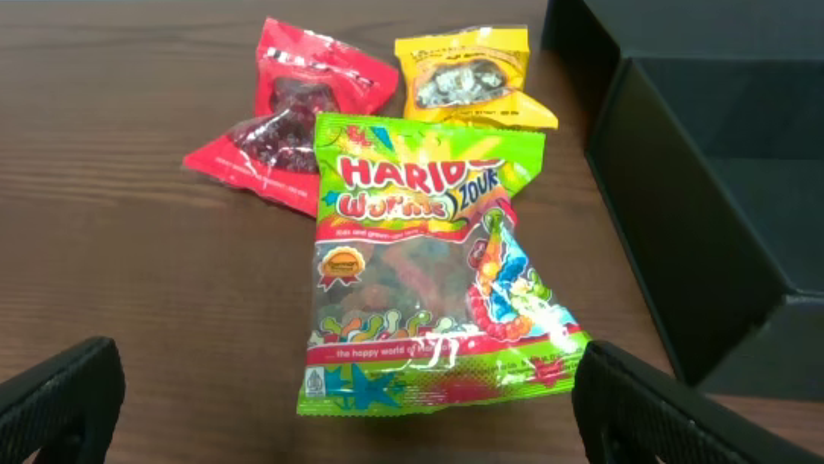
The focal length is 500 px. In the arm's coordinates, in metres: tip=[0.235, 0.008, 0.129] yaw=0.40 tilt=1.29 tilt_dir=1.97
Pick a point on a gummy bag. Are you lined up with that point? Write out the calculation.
Gummy bag: pixel (321, 76)
Spot straight below the gripper: below the picture
Error right in the picture ≈ -0.018 m
Error up in the picture ≈ 0.274 m
Picture right, in the arm's axes = (cos(yaw), sin(yaw)) = (cos(0.40), sin(0.40)) = (0.921, 0.389)
Picture up, in the arm's axes = (-sin(yaw), cos(yaw)) = (-0.389, 0.921)
Move = error right × picture right + error up × picture up = -0.018 × (0.921, 0.389) + 0.274 × (-0.389, 0.921) = (-0.123, 0.245) m
Target = tip + move = (0.235, 0.008) + (-0.123, 0.245) = (0.112, 0.253) m
Length of the move = √((-0.123)² + 0.245²) = 0.274 m
Lined up (within 0.02 m)? 0.274 ≥ 0.02, so no
